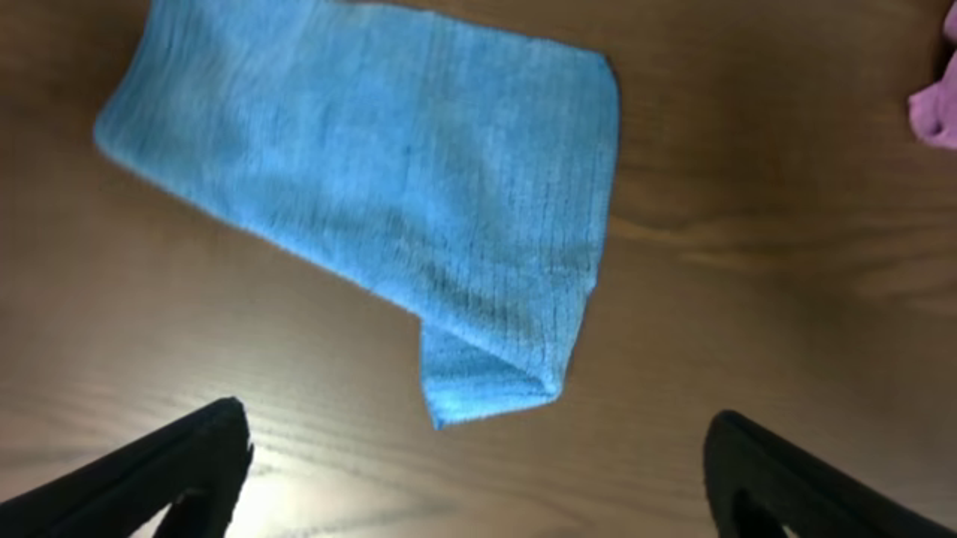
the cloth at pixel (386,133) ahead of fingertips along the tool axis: 22 cm
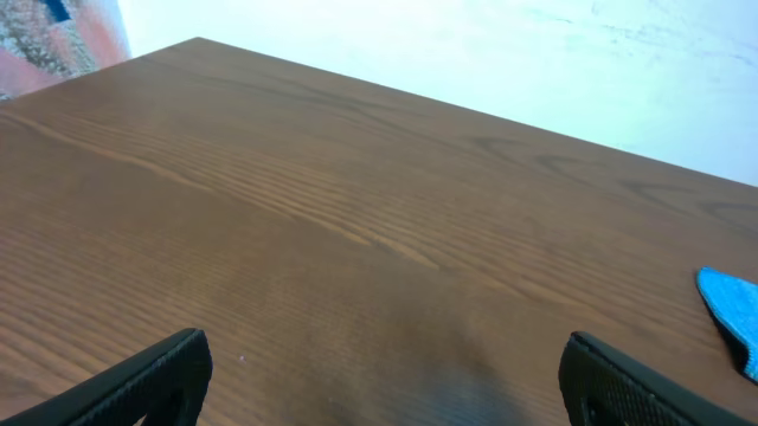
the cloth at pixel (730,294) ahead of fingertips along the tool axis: 21 cm
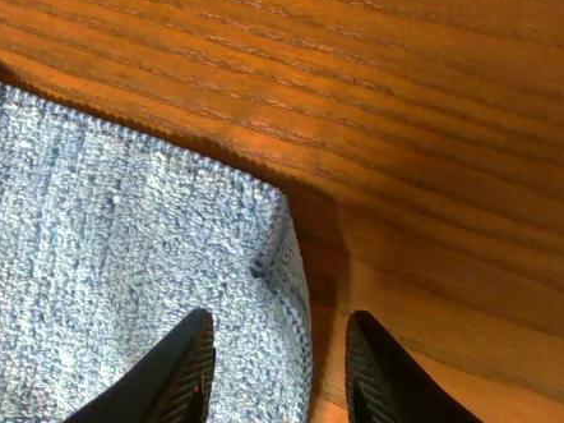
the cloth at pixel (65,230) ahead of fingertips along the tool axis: 4 cm
